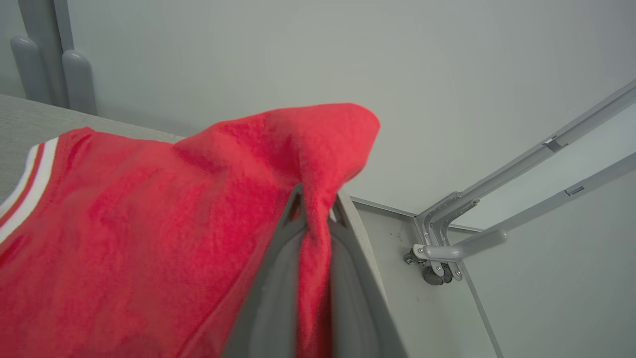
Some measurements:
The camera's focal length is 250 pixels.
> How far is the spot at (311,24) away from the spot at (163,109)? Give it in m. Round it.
0.32
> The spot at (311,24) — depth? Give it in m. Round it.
0.38
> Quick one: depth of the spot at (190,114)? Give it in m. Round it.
0.49
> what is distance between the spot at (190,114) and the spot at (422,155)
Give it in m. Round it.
0.57
